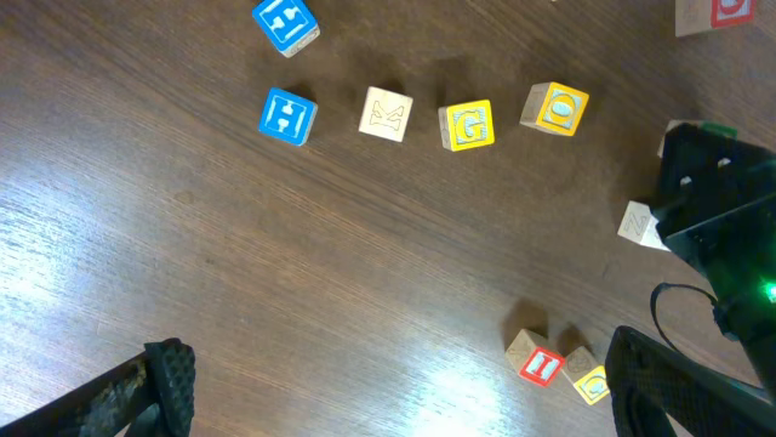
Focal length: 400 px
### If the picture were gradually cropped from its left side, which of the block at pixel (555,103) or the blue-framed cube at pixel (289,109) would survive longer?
The block.

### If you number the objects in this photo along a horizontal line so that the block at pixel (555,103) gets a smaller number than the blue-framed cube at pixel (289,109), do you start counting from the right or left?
Right.

